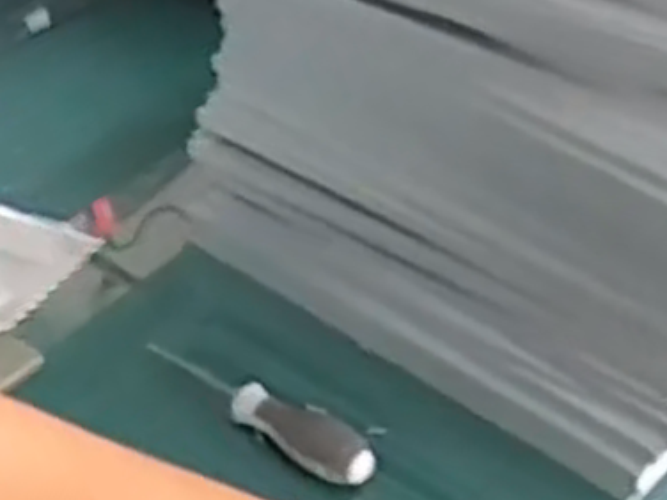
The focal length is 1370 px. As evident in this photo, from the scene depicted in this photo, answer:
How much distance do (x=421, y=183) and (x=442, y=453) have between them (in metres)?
0.182

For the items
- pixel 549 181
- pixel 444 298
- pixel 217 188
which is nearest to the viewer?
pixel 549 181

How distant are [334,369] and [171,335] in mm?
125

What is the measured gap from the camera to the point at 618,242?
0.679 meters

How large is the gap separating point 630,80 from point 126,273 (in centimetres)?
41.1

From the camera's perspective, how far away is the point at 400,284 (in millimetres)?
804

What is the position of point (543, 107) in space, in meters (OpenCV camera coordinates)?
(0.101, -0.069, 0.679)

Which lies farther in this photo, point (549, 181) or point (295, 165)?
point (295, 165)

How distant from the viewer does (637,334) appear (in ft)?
2.314

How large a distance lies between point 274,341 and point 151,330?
0.307ft

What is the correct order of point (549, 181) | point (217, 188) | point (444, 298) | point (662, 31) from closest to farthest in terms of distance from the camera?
1. point (662, 31)
2. point (549, 181)
3. point (444, 298)
4. point (217, 188)

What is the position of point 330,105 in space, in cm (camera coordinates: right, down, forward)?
(-0.2, -8.2, 78.3)

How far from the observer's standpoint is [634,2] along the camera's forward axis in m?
0.633

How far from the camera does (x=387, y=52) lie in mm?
738

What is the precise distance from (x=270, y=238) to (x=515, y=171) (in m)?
0.196

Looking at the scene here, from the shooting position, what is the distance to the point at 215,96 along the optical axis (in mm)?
834

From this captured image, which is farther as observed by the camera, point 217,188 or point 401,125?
point 217,188

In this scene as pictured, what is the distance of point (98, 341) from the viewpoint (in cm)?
94.1

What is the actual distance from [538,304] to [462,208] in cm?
6.5

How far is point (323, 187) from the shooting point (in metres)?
0.812

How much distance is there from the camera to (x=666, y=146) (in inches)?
25.15

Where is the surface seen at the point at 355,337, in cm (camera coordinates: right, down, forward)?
(1.4, 5.4, 84.6)

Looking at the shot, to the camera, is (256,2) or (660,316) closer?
(660,316)
